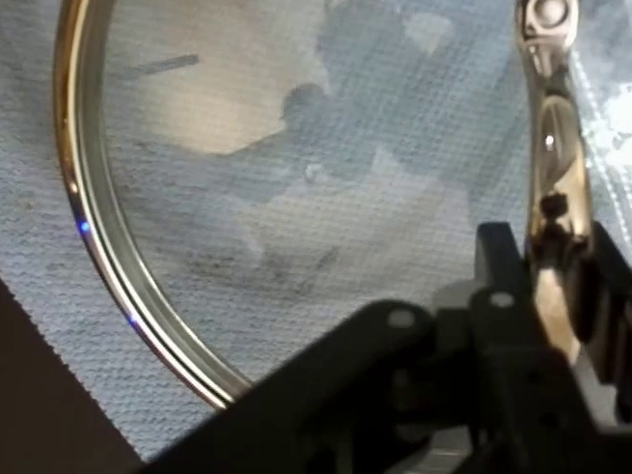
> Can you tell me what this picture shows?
A close-up from a gripper camera shows a shiny curved metallic rim and a glossy metal piece near black gripper fingers, above a textured, patchy cloth-like surface.
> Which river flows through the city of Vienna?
The Danube flows through Vienna.
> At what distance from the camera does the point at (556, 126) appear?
Approximately 15.6 cm.
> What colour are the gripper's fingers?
The gripper's fingers are black.
